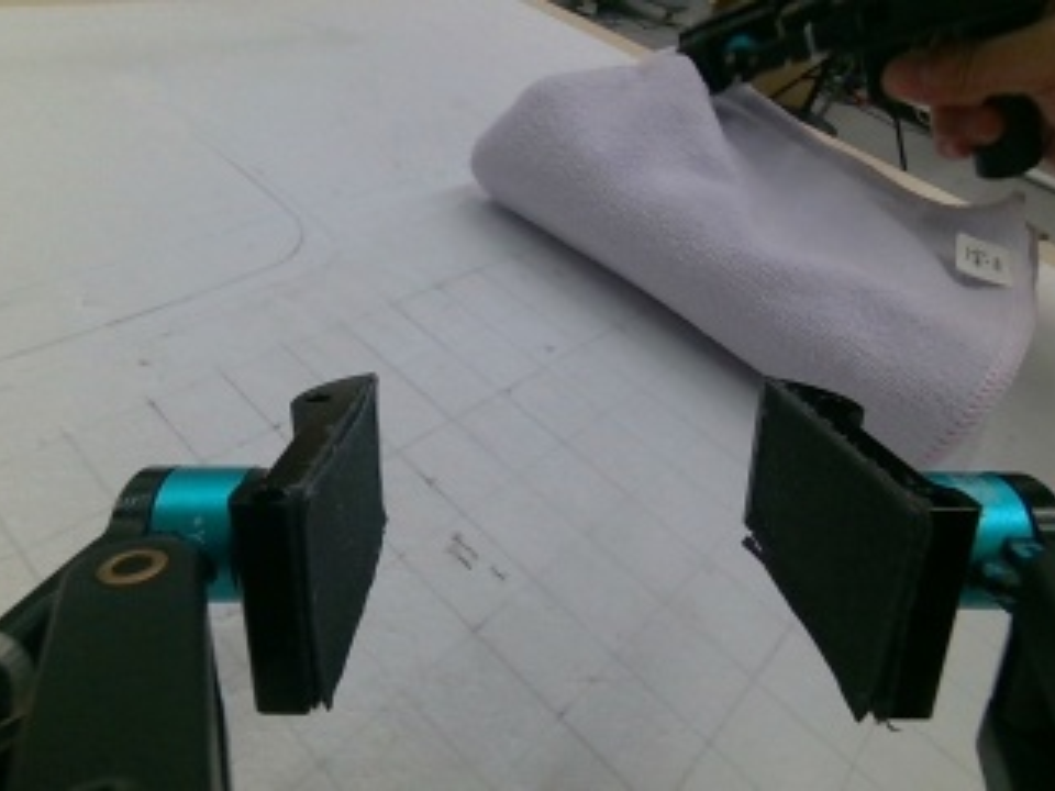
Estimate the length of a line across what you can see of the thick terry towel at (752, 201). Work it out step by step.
Real size ≈ 17.8 cm
Endpoints: (551, 79), (1018, 364)
Apparent size = √((1018 − 551)² + (364 − 79)²) = 547 px
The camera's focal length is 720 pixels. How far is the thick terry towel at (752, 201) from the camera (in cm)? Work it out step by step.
Depth = focal length × real size ÷ apparent size = 720 × 17.8 ÷ 547 = 23.4 cm
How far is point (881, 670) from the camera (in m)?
0.074
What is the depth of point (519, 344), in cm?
22.5
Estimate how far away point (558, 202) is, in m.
0.262
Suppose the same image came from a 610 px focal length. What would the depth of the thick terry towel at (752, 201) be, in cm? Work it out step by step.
Depth = focal length × real size ÷ apparent size = 610 × 17.8 ÷ 547 = 19.9 cm
